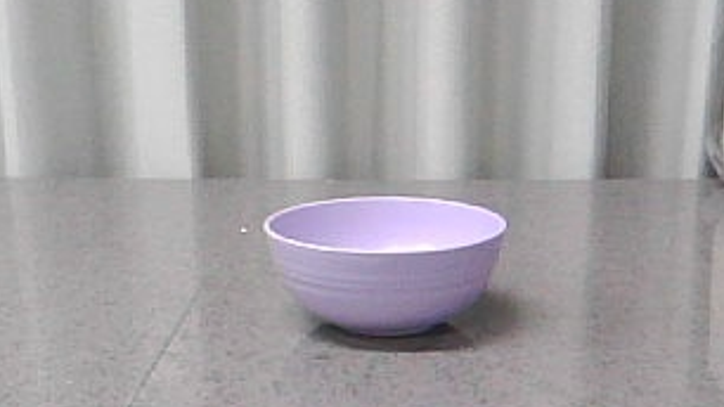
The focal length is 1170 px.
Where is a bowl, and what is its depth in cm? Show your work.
Location: (375, 263)
Opposite edges: (278, 266), (493, 266)
Size in pixels = 493 - 278 = 215 px
True size ≈ 11.2 cm
Distance = focal length × true size / size in pixels = 1170 × 11.2 / 215 = 60.9 cm
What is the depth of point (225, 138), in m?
1.086
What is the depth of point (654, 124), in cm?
110.2
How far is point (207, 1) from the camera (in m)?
1.041
